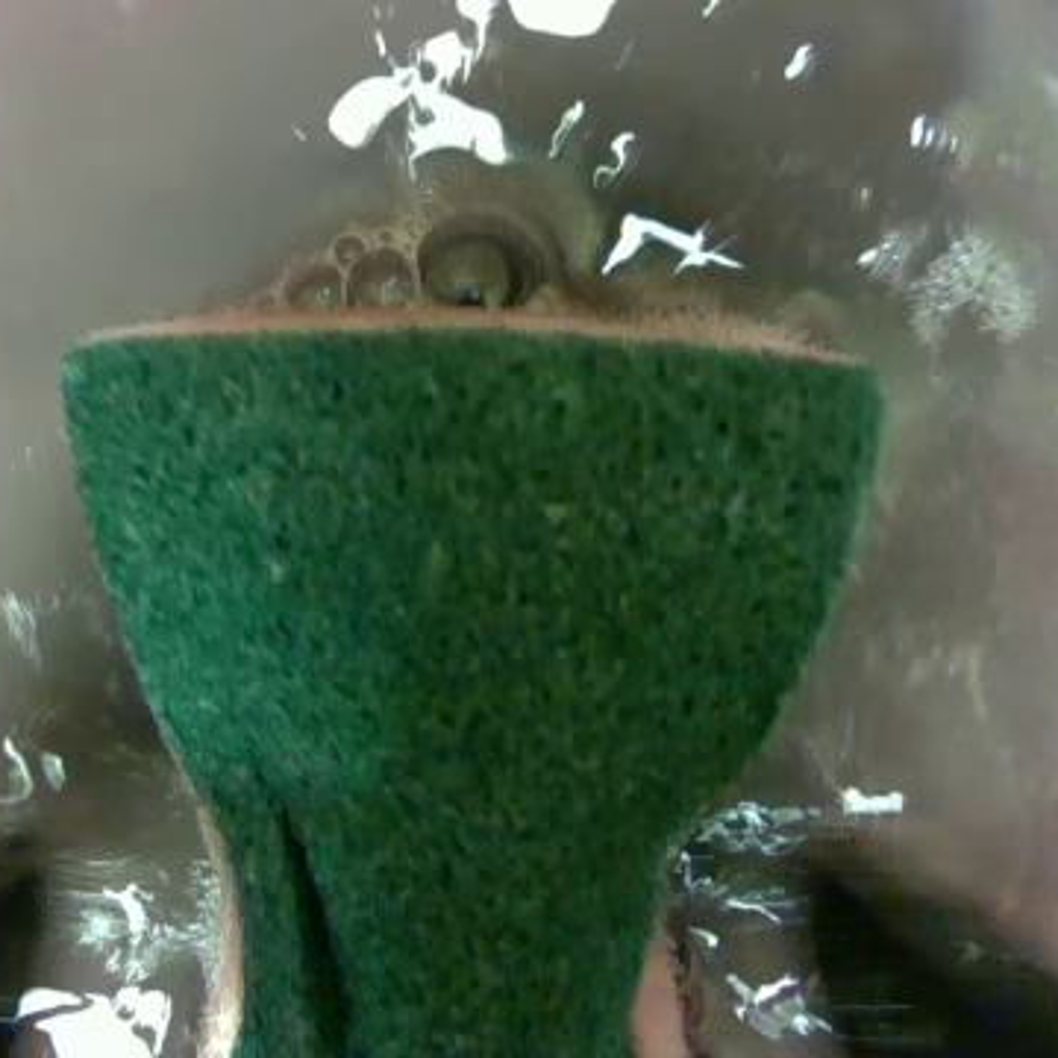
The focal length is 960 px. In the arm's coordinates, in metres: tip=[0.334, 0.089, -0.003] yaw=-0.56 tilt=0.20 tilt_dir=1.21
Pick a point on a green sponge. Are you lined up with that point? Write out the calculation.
Green sponge: at (474, 530)
Spot straight below the gripper: (421, 875)
Offset right in the image ≈ 0.005 m
Offset up in the image ≈ 0.040 m
Image right, in the arm's axes = (cos(yaw), sin(yaw)) = (cos(-0.56), sin(-0.56)) = (0.847, -0.531)
Image up, in the arm's axes = (-sin(yaw), cos(yaw)) = (0.531, 0.847)
Move = offset right * image right + offset up * image up = 0.005 * (0.847, -0.531) + 0.040 * (0.531, 0.847) = (0.025, 0.031) m
Goal = tip + move = (0.334, 0.089) + (0.025, 0.031) = (0.359, 0.120) m
Length of the move = sqrt(0.025^2 + 0.031^2) = 0.040 m
Lined up (within 0.02 m)? 0.040 >= 0.02, so no
